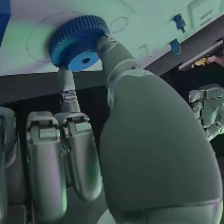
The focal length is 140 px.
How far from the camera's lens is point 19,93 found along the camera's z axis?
0.591ft

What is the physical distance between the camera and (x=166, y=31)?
0.205 m

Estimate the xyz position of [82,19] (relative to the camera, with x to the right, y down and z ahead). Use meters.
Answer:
(-0.023, -0.059, 0.102)

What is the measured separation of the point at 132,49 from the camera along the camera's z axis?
21.6 centimetres

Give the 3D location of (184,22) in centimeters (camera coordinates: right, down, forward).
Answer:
(10.2, -9.7, 16.8)

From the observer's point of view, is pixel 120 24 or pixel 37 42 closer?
pixel 37 42

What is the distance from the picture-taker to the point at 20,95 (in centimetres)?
18.8

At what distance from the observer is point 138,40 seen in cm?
19.7

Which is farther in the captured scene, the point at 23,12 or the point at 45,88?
the point at 45,88

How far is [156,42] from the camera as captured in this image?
0.780 feet

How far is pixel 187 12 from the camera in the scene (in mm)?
169

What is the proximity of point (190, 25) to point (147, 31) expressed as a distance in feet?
0.390

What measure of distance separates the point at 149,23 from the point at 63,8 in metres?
0.116

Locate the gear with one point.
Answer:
[78,42]

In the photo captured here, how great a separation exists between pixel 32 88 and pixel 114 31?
13.8 centimetres

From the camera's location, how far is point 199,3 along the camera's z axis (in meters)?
0.146

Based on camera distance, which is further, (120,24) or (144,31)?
(144,31)

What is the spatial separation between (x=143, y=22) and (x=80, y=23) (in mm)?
86
